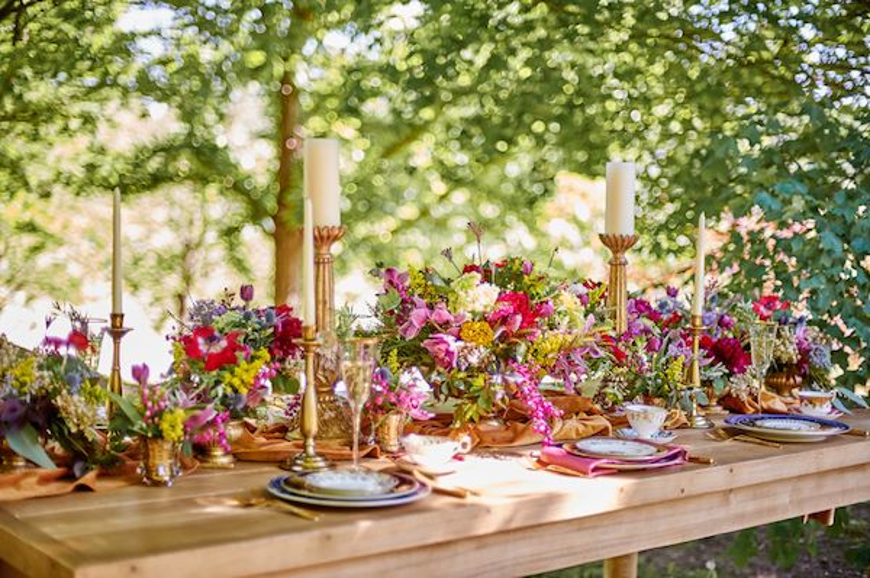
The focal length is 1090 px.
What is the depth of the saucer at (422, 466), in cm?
184.9
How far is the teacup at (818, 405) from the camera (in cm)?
258.0
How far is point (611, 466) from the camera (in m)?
1.89
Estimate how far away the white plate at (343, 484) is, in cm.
163.1
